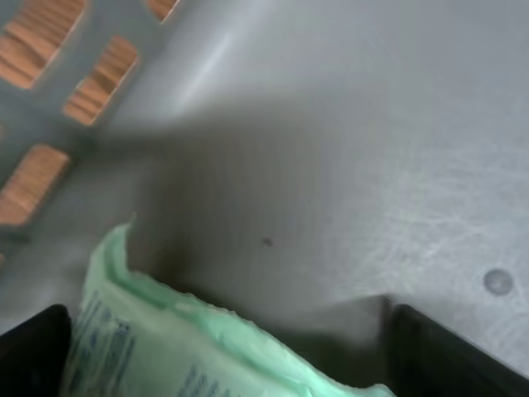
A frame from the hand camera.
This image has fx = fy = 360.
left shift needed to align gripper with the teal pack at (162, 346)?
yes

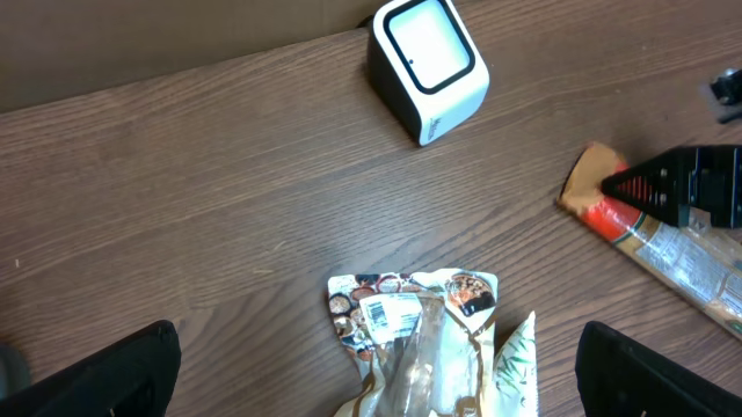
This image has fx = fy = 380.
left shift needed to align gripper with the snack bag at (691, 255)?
no

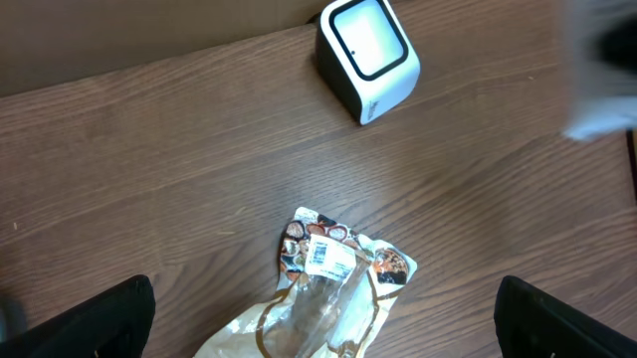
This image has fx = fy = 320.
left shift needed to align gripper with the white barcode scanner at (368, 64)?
no

